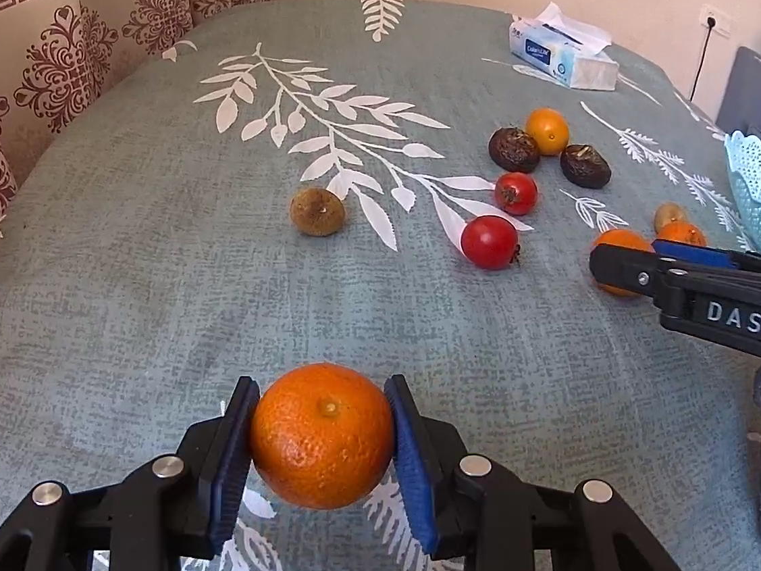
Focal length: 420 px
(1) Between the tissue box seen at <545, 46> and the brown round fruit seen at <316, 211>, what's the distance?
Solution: 15.8 inches
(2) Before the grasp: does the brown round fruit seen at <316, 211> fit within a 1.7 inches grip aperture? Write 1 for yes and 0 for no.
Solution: 1
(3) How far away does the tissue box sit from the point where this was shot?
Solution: 15.1 inches
